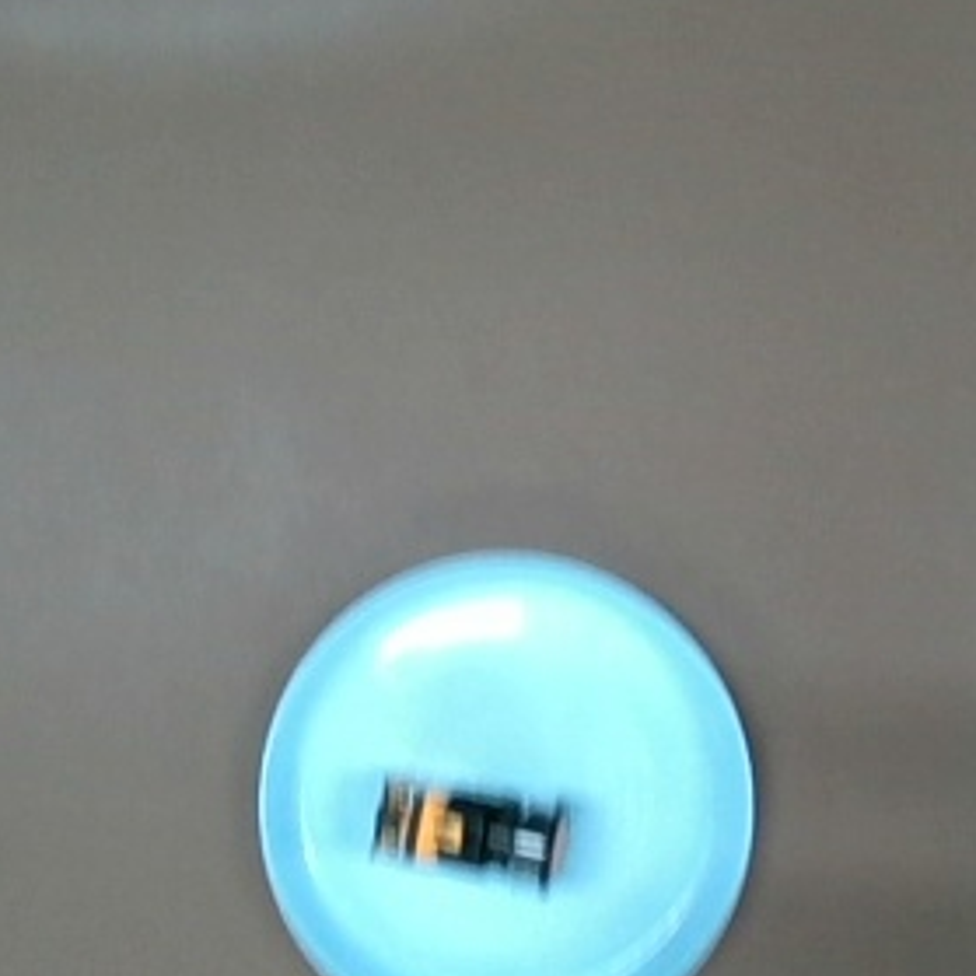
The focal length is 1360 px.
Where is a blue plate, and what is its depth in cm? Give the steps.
Position in the image: (508, 676)
Opposite edges: (260, 806), (753, 806)
Size in pixels = 753 - 260 = 493 px
True size ≈ 18.7 cm
Depth = focal length · true size / size in pixels = 1360 · 18.7 / 493 = 51.6 cm
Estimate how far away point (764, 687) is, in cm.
52.7
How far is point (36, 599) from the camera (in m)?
0.533
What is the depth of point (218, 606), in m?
0.532
